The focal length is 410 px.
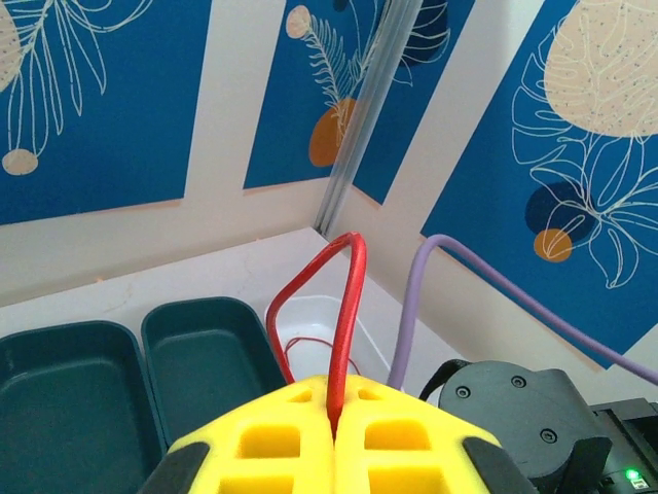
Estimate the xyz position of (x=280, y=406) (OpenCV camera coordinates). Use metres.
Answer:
(-0.009, 0.030, 0.076)

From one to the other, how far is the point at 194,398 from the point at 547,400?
477 millimetres

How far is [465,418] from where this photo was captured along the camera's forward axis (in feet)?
0.586

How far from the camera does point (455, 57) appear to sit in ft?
2.439

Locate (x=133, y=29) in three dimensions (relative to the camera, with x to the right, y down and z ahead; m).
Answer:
(-0.238, -0.263, 0.485)

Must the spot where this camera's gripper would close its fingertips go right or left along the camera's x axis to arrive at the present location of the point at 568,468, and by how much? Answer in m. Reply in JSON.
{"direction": "right", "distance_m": 0.102}

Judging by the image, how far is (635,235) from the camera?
0.620 meters

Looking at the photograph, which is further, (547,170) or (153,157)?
(547,170)

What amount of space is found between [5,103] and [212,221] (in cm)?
37.6

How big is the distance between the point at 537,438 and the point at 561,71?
0.657 m

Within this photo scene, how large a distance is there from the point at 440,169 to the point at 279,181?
330 mm

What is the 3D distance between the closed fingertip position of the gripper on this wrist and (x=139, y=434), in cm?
48.7

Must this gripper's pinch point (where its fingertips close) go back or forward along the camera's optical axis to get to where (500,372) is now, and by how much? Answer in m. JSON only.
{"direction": "forward", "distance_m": 0.101}

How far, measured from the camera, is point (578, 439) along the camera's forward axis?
16.5cm

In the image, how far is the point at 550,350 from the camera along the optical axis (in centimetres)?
74.1

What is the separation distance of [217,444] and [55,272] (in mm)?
669

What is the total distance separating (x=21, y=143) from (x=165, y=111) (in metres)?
0.180

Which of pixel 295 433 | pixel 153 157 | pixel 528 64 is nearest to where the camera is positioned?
pixel 295 433

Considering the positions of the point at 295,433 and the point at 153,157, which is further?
the point at 153,157

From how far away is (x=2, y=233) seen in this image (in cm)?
51.9

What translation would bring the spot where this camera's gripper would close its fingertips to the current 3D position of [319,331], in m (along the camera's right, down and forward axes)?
(-0.020, 0.116, 0.620)

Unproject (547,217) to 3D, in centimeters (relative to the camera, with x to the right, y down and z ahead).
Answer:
(37.9, -5.0, 69.9)

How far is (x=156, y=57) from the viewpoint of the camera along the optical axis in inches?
20.65

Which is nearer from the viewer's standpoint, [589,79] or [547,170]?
[589,79]

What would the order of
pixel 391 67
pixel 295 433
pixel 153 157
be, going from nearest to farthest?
pixel 295 433 < pixel 153 157 < pixel 391 67

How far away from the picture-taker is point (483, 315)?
0.813 metres

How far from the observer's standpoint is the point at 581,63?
0.619 meters
